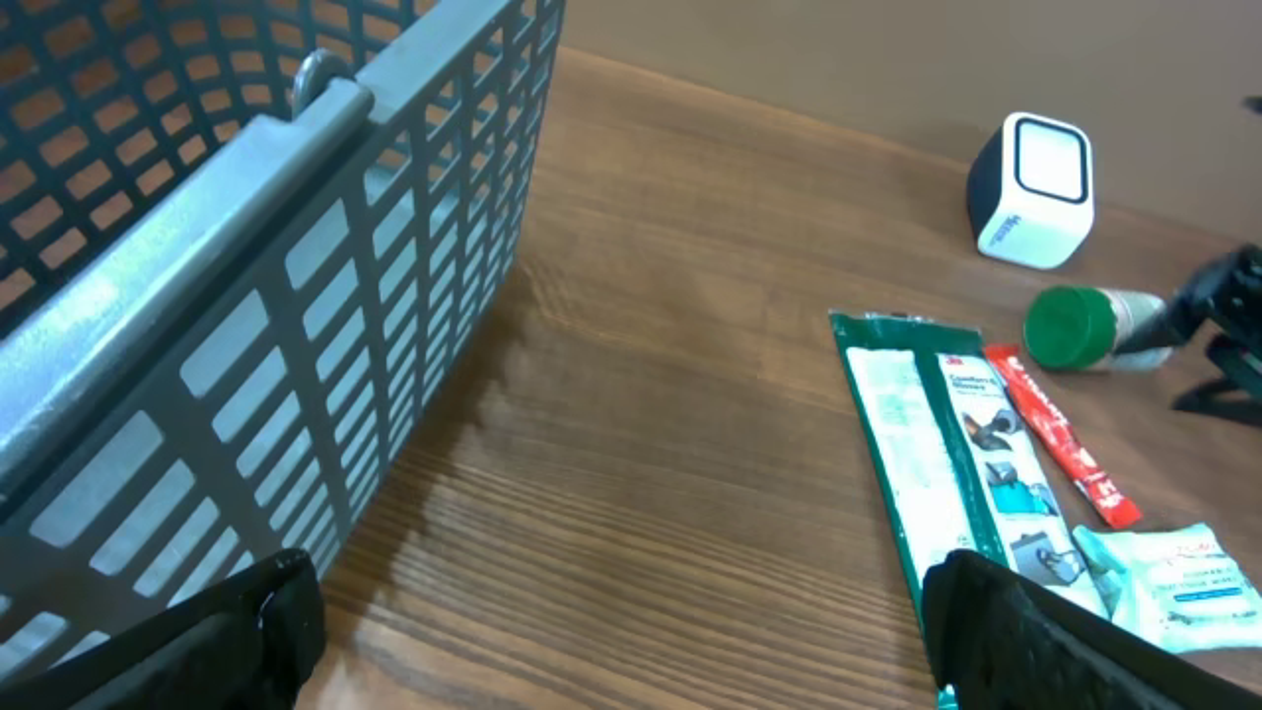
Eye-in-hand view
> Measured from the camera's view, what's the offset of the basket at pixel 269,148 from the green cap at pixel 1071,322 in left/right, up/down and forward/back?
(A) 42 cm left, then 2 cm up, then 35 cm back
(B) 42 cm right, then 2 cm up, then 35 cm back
A
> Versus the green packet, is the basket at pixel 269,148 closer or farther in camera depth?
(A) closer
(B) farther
A
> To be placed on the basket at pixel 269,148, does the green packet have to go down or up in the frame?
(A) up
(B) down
A
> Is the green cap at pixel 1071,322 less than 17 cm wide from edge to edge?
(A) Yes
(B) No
A
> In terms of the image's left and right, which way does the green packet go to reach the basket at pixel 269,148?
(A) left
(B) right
A
